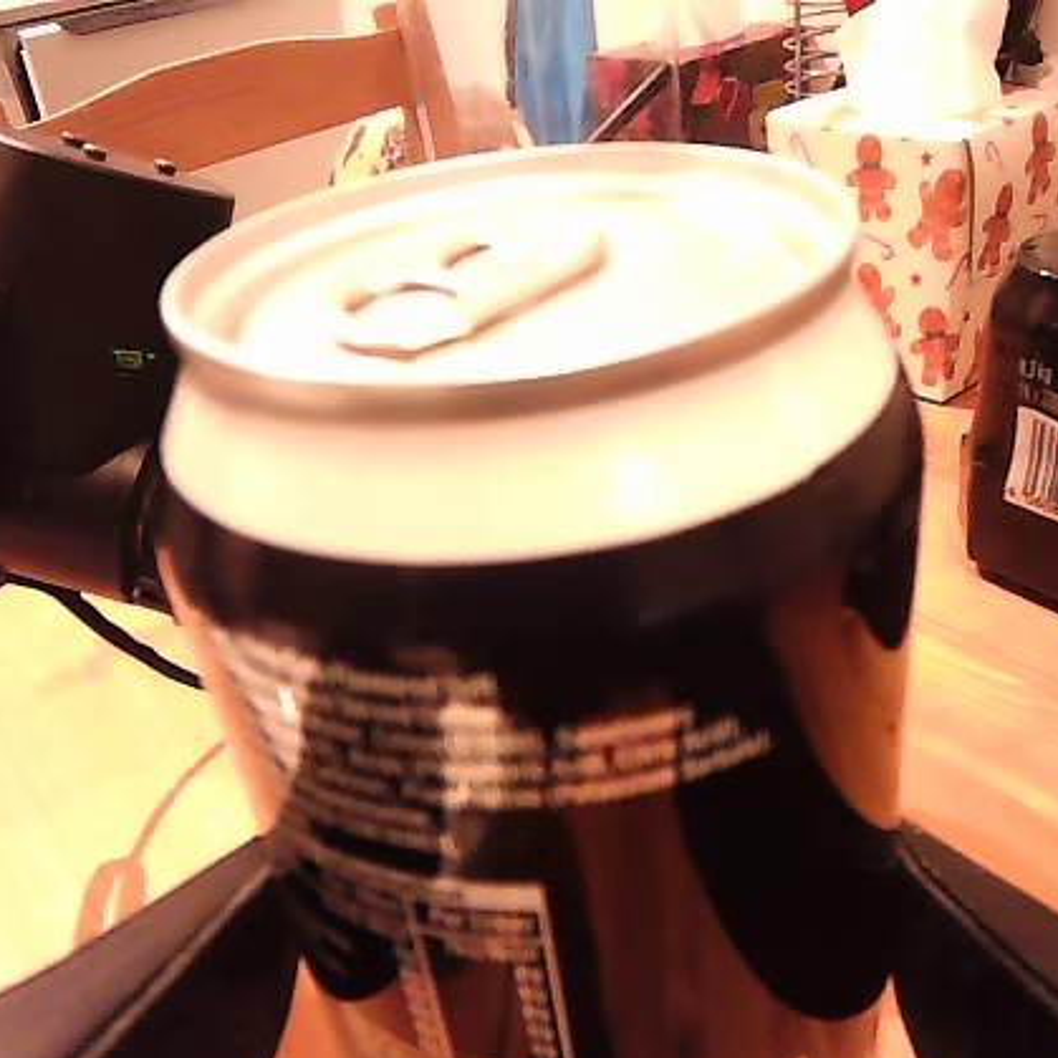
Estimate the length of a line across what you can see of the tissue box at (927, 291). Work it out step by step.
Real size ≈ 12.3 cm
Endpoints: (923, 125), (930, 400)
Apparent size = √((930 − 923)² + (400 − 125)²) = 275 px
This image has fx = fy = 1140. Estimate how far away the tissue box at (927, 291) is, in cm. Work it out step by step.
Distance from the camera = focal length × real size / apparent size = 1140 × 12.3 / 275 = 51.0 cm
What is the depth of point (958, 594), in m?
0.43
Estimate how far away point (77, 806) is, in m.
0.39
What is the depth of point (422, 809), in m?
0.08
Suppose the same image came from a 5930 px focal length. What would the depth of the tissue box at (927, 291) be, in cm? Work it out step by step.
Distance from the camera = focal length × real size / apparent size = 5930 × 12.3 / 275 = 265.2 cm
